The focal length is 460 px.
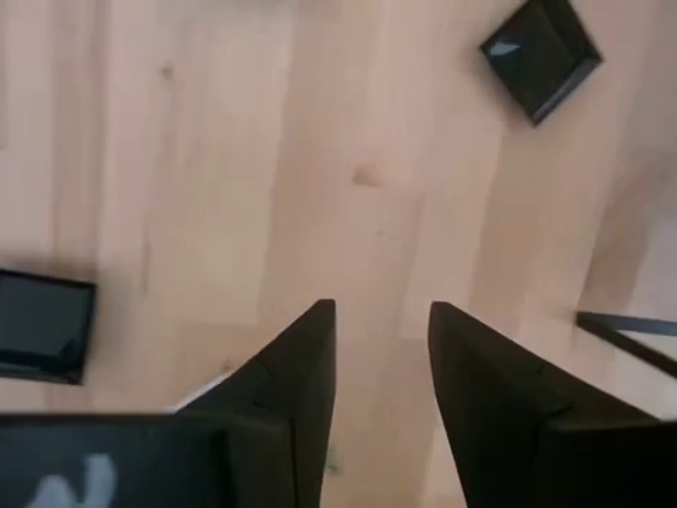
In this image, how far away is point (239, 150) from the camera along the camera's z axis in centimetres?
26.3

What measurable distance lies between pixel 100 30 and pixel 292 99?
10.3cm

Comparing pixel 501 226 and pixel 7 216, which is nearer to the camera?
pixel 7 216

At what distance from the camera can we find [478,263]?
31.3 centimetres

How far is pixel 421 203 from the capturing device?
0.964 feet

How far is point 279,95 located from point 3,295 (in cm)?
18.6

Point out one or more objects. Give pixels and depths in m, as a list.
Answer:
- diamond-turned plate (540, 58): 0.280 m
- square plate (27, 325): 0.255 m

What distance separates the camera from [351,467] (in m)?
0.332

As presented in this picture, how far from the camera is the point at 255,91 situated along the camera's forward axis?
0.258 m

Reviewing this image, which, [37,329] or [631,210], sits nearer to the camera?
[37,329]

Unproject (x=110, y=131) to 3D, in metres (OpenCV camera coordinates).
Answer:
(-0.123, -0.066, 0.248)

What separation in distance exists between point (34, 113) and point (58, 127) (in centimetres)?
1.3

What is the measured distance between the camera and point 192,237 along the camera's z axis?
27.0 centimetres

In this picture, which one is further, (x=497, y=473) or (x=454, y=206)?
(x=454, y=206)

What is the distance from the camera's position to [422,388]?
0.328 meters

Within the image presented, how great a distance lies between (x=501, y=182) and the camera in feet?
0.990

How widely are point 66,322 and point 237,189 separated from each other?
0.121 meters

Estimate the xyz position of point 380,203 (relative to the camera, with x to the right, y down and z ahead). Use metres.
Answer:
(0.026, -0.031, 0.288)
